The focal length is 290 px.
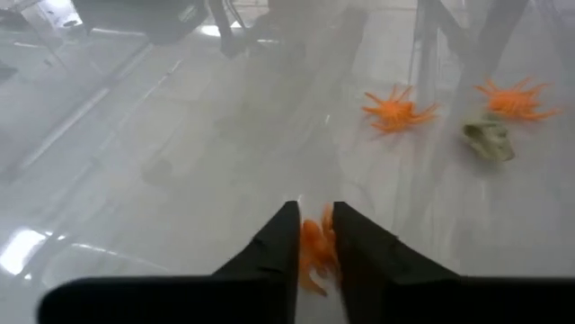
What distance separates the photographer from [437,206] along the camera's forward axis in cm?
10.8

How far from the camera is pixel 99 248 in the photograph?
0.112 metres

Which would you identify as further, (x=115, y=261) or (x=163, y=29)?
(x=163, y=29)

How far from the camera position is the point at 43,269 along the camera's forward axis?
0.109m

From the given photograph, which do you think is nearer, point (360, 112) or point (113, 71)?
point (360, 112)

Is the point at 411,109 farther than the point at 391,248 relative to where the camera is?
Yes

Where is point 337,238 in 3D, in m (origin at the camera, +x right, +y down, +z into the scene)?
(0.015, 0.023, 0.093)

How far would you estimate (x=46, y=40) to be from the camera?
0.227 meters

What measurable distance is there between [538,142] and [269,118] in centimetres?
11.9

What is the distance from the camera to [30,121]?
165 millimetres

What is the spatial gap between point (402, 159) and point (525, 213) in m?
0.046

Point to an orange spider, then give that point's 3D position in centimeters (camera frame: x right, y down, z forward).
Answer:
(313, 247), at (0.8, 2.9, 10.2)

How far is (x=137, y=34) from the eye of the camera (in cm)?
21.7

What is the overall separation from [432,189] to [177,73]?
0.156 m

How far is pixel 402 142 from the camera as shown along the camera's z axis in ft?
0.421

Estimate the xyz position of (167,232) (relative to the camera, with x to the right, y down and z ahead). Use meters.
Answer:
(-0.048, 0.026, 0.113)

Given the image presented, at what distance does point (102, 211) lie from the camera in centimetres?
12.2

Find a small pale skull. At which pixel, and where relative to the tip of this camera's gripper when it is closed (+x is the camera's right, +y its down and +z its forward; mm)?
(487, 140), offset (68, -28, 5)

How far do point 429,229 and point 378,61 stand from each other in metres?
0.103
